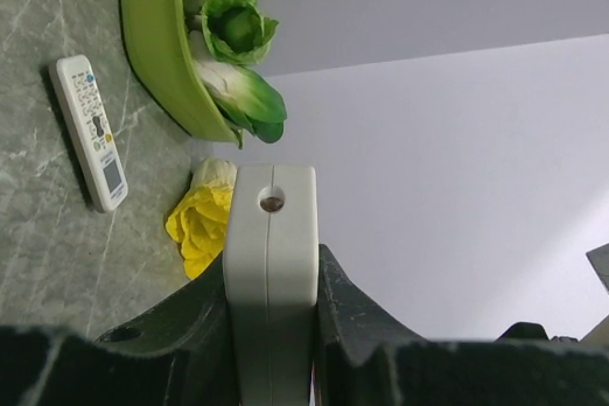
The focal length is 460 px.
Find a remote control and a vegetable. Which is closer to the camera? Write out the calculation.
Remote control: at (72, 76), depth ≈ 36.1 cm
Vegetable: at (246, 99), depth ≈ 62.7 cm
Comparison: 36.1 < 62.7
Closer to the camera: remote control
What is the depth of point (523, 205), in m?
0.898
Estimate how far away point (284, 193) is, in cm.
10.7
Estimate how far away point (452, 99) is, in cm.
95.8
